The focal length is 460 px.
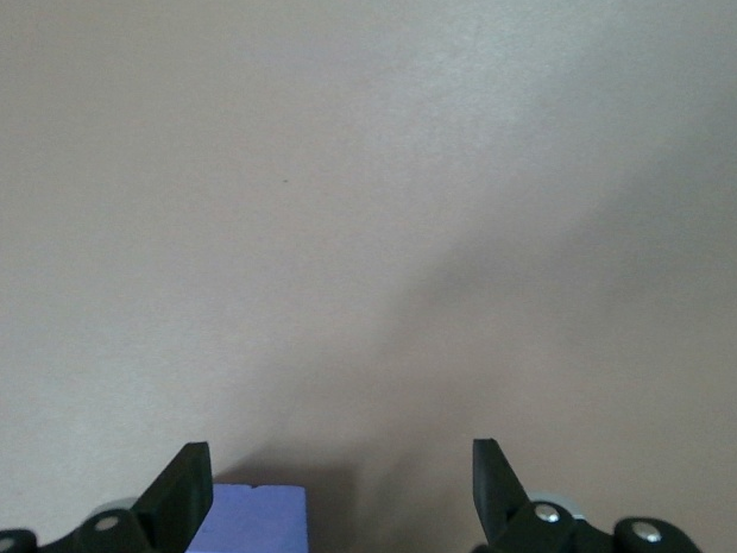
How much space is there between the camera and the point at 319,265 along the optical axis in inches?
9.63

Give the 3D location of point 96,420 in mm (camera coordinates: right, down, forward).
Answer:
(-154, 82, 260)

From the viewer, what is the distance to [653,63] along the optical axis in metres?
0.225

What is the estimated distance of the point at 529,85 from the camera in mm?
230

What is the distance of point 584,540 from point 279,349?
179mm

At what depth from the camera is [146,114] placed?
9.66 inches

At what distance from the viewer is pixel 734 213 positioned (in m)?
0.227

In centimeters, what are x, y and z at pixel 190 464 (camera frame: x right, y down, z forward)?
(-5.2, 5.5, 13.3)

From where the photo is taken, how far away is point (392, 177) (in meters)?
0.239

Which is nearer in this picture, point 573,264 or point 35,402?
point 573,264

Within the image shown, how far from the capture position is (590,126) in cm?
23.0

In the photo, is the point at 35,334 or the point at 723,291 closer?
the point at 723,291

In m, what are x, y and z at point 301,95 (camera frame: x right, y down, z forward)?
(-0.035, -0.094, 0.239)

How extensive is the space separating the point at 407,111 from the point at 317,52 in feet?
0.180

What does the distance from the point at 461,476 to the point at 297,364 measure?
4.23 inches

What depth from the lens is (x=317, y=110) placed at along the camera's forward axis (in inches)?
9.40

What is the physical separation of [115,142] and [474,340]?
0.720 ft

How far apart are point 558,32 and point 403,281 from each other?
0.146 m

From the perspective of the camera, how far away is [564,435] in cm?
24.1

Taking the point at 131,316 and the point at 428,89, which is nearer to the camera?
the point at 428,89
